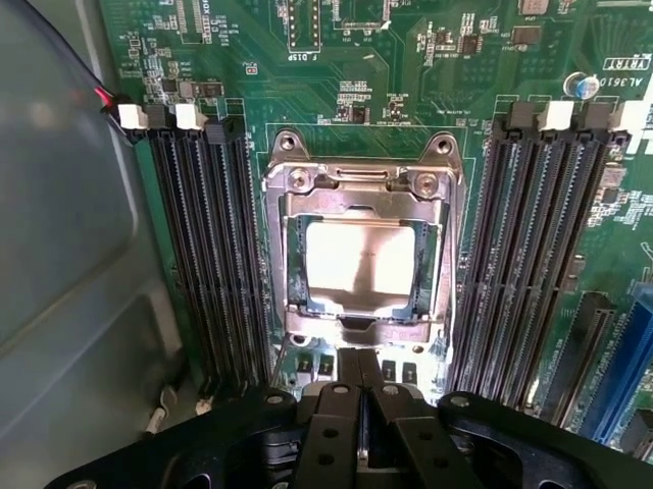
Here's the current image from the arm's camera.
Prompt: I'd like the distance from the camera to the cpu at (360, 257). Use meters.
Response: Around 0.161 m.

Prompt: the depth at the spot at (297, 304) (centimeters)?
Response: The spot at (297, 304) sits about 18.3 cm away.

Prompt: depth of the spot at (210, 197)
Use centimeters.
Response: It's roughly 16.3 cm from the lens.

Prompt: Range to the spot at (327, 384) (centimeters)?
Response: I'd estimate 11.8 cm.

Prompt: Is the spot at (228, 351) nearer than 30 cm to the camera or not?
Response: yes

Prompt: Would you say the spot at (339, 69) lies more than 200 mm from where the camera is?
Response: no

